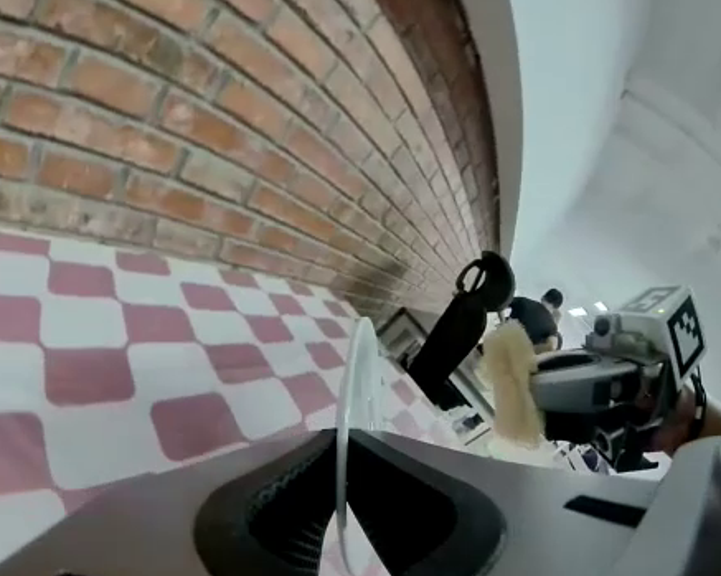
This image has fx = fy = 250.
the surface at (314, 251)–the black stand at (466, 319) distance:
44.3 centimeters
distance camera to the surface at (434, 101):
49.4 centimeters
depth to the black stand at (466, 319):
66.4 centimeters
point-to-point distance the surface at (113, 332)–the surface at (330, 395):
30.9 centimeters
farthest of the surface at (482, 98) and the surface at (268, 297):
The surface at (482, 98)
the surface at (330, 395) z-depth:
37.2 centimeters
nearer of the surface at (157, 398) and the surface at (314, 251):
The surface at (157, 398)
